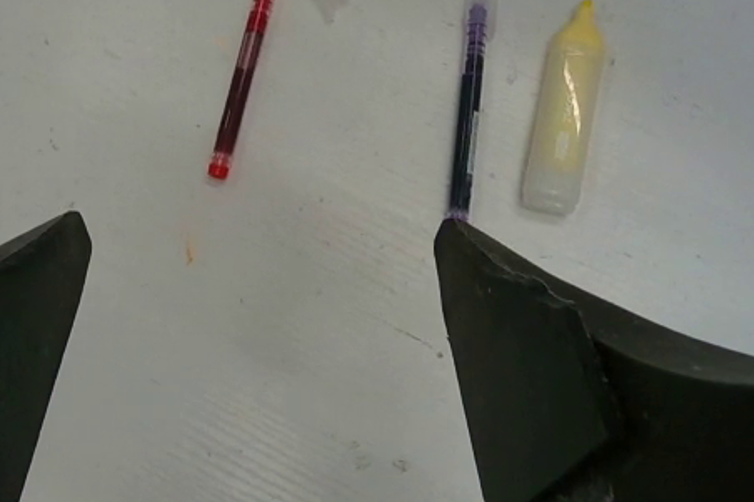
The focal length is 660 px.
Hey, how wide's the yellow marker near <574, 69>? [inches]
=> Roughly 0.9 inches.
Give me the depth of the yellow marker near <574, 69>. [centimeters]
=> Roughly 29.5 centimeters.
